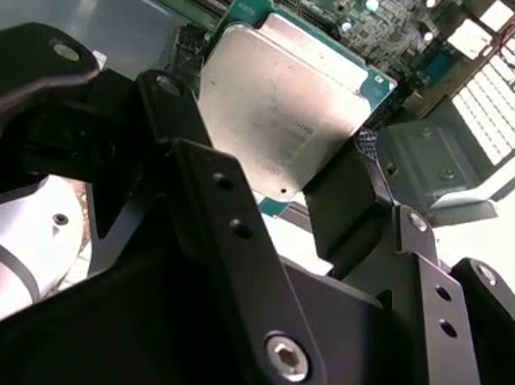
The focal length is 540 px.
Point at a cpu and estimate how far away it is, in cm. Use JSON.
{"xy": [291, 115], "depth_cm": 15.1}
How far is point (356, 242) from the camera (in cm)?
14.0
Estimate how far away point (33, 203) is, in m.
0.430
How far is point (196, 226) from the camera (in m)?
0.082
